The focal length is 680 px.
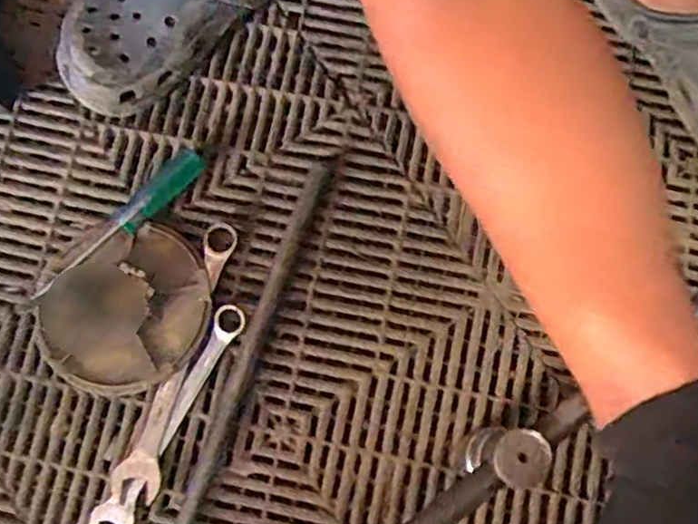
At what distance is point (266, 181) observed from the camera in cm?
57.7

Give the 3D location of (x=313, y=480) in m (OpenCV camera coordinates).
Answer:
(-0.027, 0.167, 0.515)

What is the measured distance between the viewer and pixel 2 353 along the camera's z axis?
528 millimetres

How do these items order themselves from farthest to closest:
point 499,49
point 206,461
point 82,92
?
point 82,92 → point 206,461 → point 499,49

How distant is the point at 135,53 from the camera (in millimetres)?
549

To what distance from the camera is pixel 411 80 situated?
0.319 meters

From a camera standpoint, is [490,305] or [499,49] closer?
[499,49]

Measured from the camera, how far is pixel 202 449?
50.8cm

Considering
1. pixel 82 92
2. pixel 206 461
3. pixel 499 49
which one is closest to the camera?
pixel 499 49

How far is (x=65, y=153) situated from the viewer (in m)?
0.574

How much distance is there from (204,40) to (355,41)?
13.4cm

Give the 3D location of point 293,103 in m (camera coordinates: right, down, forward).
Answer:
(-0.049, -0.136, 0.598)

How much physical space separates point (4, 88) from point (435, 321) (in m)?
0.402

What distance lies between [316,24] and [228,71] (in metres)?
0.089

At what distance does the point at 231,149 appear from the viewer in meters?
0.587

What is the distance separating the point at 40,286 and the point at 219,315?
0.505ft

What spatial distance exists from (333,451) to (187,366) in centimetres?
13.1

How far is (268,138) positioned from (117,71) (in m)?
0.134

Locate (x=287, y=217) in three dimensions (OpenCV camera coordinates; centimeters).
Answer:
(-5.1, -3.7, 56.3)

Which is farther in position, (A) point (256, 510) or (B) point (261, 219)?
(B) point (261, 219)

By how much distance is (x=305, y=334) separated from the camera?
0.544m

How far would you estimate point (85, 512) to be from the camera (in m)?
0.494

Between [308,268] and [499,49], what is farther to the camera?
[308,268]
